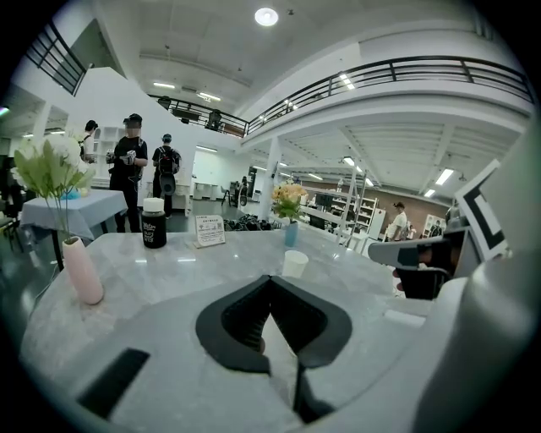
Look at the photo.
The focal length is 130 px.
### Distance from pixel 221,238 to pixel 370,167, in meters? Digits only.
5.0

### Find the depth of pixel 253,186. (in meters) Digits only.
5.0

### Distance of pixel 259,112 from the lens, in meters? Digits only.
4.3

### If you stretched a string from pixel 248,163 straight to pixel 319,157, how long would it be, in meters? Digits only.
3.0

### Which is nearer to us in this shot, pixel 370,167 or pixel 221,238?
pixel 221,238

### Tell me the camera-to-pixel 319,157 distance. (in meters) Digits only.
4.5

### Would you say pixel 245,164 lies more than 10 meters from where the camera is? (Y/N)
N

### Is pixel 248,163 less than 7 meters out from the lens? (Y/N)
Y

